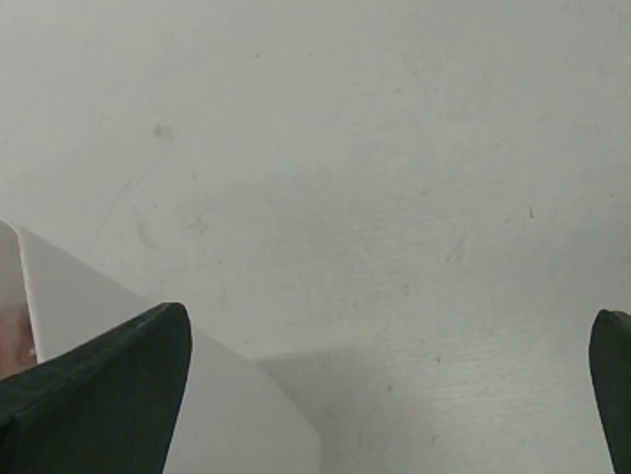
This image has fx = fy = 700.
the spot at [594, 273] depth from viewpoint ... 429 millimeters
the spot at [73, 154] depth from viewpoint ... 623 millimeters
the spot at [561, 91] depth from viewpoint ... 477 millimeters
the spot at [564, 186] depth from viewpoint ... 454 millimeters
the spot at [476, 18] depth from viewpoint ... 522 millimeters
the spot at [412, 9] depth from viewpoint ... 546 millimeters
